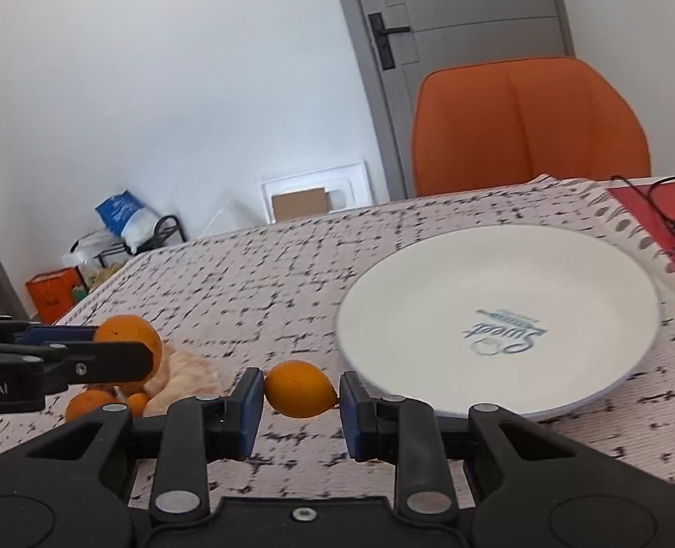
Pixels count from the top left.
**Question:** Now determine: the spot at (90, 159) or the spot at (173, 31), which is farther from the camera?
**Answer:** The spot at (90, 159)

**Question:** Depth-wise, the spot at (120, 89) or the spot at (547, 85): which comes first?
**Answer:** The spot at (547, 85)

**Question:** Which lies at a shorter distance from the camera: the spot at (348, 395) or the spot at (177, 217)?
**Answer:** The spot at (348, 395)

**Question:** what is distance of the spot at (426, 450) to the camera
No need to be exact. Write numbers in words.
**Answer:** Seven centimetres

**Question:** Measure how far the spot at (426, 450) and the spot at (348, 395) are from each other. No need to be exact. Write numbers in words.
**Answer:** Four centimetres

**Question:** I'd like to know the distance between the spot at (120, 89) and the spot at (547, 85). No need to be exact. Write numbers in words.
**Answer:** One hundred eighty-three centimetres

